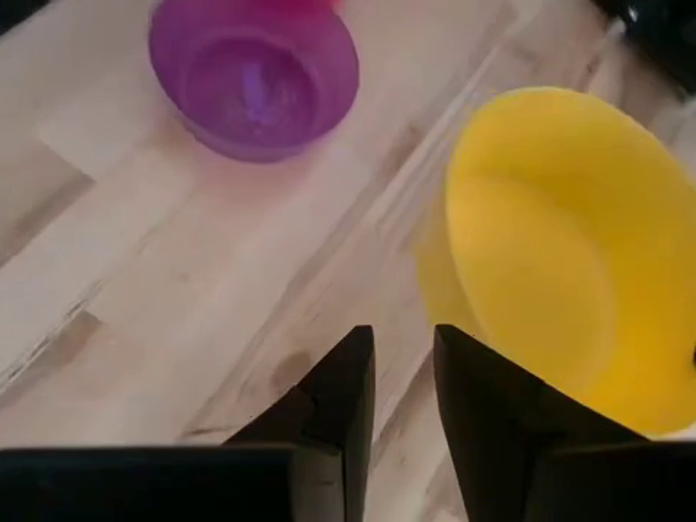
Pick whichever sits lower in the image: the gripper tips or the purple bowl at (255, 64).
The gripper tips are lower in the image.
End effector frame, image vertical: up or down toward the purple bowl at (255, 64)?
Up, in its own frame.
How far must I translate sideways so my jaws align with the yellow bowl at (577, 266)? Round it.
About 8 cm right, I think.
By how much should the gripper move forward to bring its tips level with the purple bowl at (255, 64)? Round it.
That'd be 25 cm.
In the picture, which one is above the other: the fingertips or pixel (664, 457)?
The fingertips appear above pixel (664, 457) in the picture.
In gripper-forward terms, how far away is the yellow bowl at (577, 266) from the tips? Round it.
9 cm more.
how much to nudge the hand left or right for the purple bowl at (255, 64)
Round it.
Close to 9 cm left.
